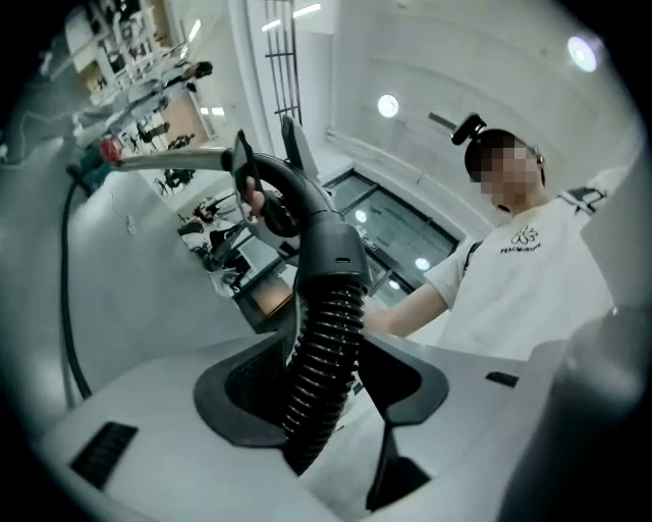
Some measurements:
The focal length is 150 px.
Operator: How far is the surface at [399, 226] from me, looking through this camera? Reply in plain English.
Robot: I'd say 3.57 meters.
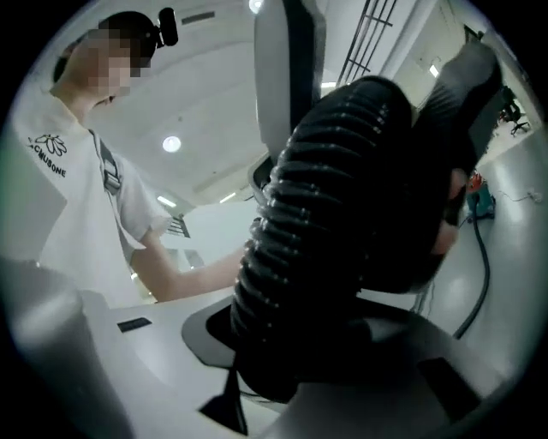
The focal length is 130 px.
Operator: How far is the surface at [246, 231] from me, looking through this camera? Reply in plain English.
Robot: I'd say 4.12 meters.
